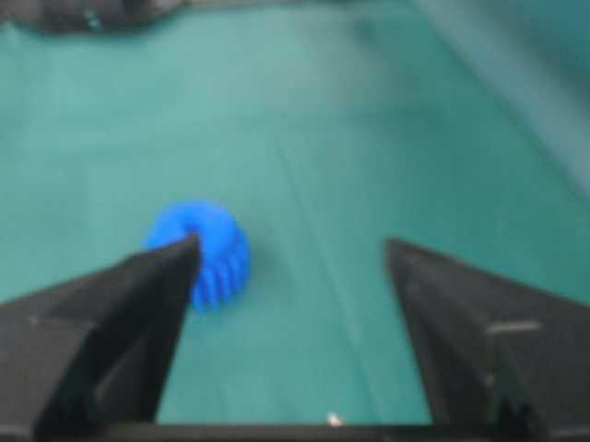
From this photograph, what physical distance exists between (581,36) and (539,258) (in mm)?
216

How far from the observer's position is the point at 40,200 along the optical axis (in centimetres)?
44.9

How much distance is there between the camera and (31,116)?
52.7cm

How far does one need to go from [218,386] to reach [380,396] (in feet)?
0.30

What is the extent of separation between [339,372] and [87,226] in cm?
21.1

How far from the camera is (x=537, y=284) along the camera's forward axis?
1.303 ft

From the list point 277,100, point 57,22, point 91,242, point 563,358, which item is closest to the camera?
point 563,358

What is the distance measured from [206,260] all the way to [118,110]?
0.24 metres

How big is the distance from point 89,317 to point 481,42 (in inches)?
23.09

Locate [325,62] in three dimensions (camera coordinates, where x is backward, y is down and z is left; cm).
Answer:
(-60.3, -16.9, -3.5)

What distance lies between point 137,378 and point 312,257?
0.962ft

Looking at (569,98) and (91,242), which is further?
(569,98)

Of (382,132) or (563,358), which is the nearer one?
(563,358)

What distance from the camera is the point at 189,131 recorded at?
0.52 m

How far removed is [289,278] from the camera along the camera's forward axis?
0.40 m

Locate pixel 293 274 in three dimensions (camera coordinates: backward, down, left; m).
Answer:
(-0.400, 0.030, -0.002)

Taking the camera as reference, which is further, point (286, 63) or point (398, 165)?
point (286, 63)

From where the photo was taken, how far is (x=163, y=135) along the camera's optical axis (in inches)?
20.11

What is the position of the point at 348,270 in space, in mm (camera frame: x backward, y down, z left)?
(-404, 27, -39)

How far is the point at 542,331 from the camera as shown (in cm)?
9.5

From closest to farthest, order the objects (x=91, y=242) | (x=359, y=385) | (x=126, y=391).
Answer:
1. (x=126, y=391)
2. (x=359, y=385)
3. (x=91, y=242)

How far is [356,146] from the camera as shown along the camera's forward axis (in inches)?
19.85

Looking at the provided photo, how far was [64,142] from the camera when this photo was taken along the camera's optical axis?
1.645 ft
